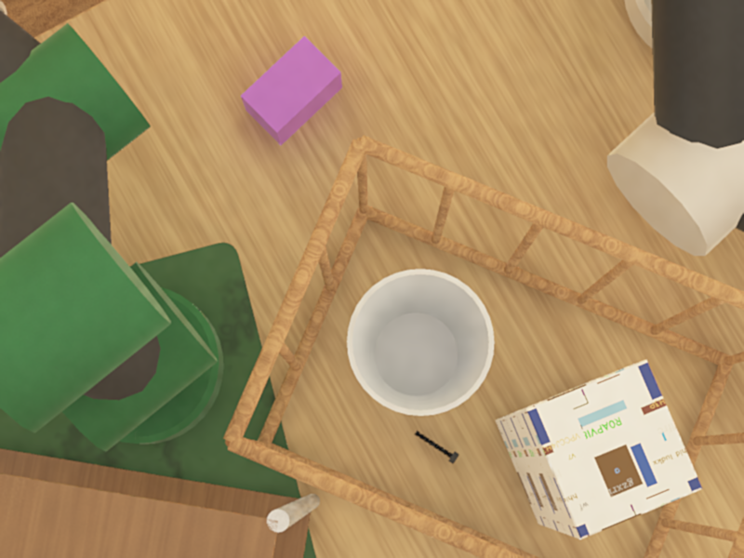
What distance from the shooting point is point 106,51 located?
36.28 inches

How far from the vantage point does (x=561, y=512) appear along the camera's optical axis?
28.80 inches

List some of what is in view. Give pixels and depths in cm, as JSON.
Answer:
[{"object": "block", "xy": [292, 90], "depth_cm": 88.0}, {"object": "bolt", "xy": [437, 446], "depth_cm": 87.8}]

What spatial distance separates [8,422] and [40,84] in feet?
0.79

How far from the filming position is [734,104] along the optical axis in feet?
2.48

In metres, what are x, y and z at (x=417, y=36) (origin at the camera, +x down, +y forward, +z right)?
(-0.163, 0.922, 0.030)

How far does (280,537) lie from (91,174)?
280 mm

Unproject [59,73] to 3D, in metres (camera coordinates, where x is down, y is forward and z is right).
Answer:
(-0.114, 0.763, -0.174)

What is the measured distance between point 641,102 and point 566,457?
311mm

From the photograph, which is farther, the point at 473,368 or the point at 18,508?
the point at 473,368

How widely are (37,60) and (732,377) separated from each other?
1.565ft

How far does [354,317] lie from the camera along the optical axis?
0.80 m

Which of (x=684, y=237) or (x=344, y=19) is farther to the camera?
(x=344, y=19)

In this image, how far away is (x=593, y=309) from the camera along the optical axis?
0.89 metres

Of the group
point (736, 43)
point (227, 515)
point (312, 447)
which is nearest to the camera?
point (227, 515)

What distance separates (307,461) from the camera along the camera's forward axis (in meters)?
0.87

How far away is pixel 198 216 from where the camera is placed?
906mm

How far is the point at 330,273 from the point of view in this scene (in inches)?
32.12
